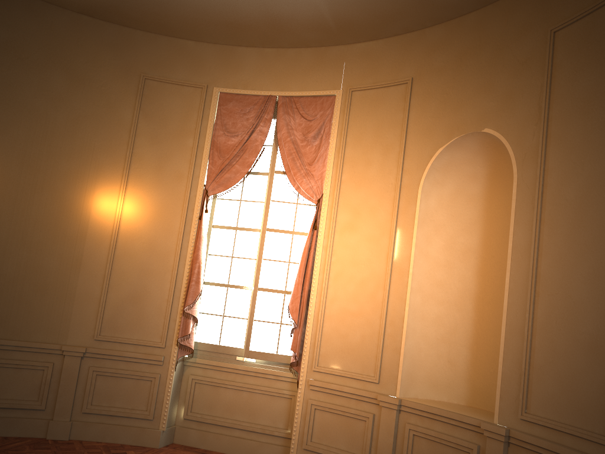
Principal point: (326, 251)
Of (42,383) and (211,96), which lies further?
(211,96)

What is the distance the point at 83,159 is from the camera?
5353 millimetres

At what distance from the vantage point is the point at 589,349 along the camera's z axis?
3.15 m

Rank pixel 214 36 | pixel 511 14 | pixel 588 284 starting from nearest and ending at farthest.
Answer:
1. pixel 588 284
2. pixel 511 14
3. pixel 214 36

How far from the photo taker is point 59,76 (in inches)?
209

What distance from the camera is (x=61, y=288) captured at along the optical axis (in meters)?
5.20

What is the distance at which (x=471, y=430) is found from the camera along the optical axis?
3861 mm

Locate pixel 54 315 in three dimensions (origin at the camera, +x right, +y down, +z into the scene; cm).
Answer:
(-268, 64, 516)

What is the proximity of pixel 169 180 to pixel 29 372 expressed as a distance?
7.61ft

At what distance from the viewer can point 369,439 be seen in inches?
177

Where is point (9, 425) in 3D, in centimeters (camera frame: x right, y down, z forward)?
(-299, 164, 493)

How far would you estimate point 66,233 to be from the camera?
5249 mm

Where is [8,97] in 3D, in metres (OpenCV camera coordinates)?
(-3.10, -1.49, 5.10)

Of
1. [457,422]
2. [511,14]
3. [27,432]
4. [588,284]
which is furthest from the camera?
[27,432]

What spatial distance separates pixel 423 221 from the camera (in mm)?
4641

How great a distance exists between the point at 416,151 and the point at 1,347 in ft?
14.1

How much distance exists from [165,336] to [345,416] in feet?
6.55

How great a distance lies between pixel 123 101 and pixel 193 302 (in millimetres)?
2260

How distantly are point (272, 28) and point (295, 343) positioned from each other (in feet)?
10.3

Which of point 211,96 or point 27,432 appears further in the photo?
point 211,96

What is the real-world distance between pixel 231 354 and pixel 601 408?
3542mm

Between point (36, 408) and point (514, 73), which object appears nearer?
point (514, 73)

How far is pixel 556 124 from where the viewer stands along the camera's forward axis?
12.1 feet
